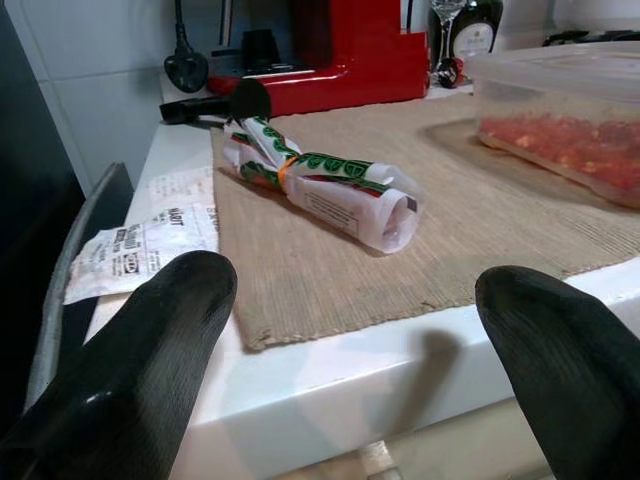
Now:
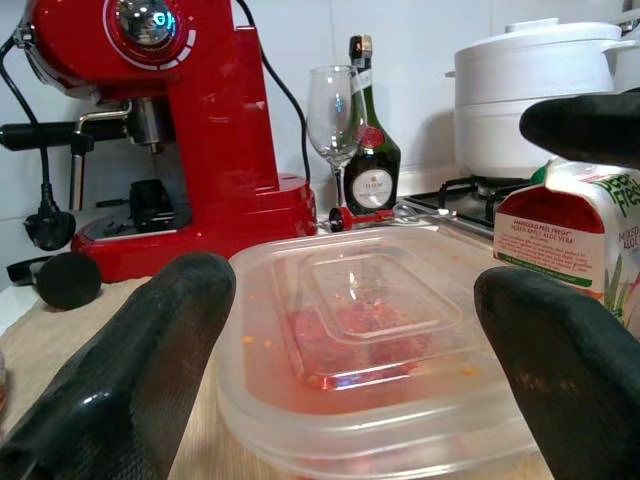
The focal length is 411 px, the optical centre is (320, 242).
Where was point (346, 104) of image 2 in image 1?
out of view
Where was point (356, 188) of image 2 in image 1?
[458, 44]
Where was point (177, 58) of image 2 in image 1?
out of view
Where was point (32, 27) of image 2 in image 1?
out of view
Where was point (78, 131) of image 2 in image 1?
out of view
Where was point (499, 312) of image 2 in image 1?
on the gripper
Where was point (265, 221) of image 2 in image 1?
[397, 64]
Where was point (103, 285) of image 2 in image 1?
hidden
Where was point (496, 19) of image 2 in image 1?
out of view
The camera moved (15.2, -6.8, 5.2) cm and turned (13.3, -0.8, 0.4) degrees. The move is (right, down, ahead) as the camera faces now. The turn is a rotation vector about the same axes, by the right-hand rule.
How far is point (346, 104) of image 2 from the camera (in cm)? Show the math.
In image 1: out of view, so can't triangulate
Depth ≈ 53.0 cm
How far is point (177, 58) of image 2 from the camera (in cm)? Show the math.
In image 1: out of view, so can't triangulate
Depth ≈ 37.9 cm
